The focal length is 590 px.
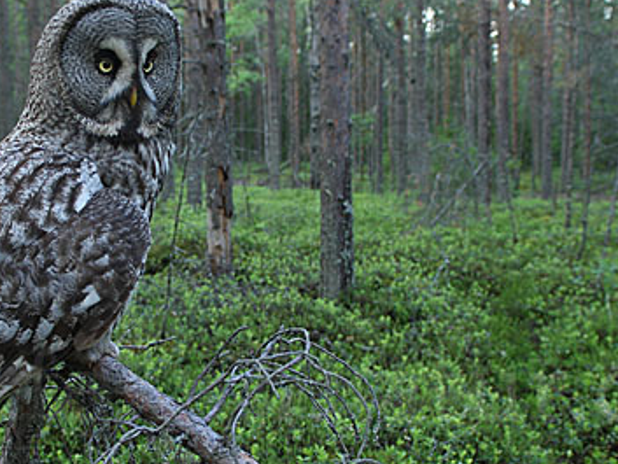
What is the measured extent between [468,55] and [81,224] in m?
28.6

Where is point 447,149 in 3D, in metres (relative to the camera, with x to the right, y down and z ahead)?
(3.23, -1.95, 14.66)

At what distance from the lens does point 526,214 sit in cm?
1600

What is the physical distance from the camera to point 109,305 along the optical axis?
2004 mm

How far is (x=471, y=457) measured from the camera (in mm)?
4590

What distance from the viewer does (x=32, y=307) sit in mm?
1887

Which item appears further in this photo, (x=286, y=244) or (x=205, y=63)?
(x=286, y=244)

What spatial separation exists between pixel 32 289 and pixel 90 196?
1.29ft

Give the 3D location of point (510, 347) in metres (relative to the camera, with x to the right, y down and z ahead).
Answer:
(2.24, 1.31, 7.00)

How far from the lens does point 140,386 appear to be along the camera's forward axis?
1946mm

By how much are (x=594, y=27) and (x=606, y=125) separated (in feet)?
23.9

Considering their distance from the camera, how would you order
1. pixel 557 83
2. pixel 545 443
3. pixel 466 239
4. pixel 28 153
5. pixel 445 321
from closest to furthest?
pixel 28 153, pixel 545 443, pixel 445 321, pixel 466 239, pixel 557 83

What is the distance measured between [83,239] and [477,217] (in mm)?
12276

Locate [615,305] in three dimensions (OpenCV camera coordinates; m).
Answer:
(4.00, 0.98, 8.38)

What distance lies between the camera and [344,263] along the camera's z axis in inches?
311

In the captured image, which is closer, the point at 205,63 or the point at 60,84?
the point at 60,84

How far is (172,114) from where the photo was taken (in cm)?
249

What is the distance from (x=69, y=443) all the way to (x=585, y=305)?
705 centimetres

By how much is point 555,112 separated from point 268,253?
3235cm

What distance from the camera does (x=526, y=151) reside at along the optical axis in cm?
3868

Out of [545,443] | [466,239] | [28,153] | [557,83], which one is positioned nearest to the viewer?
[28,153]

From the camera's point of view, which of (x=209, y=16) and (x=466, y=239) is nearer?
(x=209, y=16)

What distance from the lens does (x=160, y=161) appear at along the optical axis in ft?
8.01
